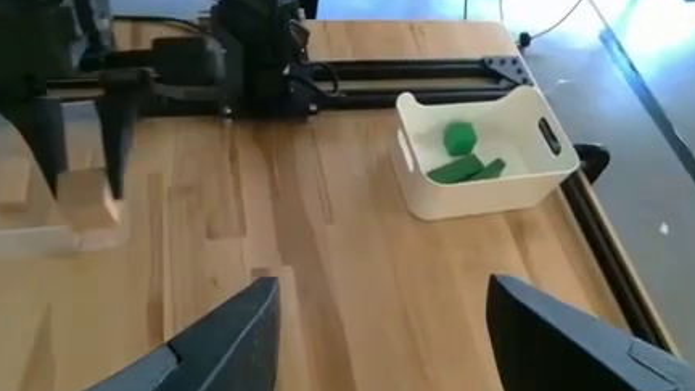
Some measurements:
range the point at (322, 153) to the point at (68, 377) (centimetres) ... 36.6
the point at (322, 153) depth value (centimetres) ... 65.7
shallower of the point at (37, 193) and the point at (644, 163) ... point at (37, 193)
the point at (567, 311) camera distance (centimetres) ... 8.6
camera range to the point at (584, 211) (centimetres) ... 65.3
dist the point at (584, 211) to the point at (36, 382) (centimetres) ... 62.4
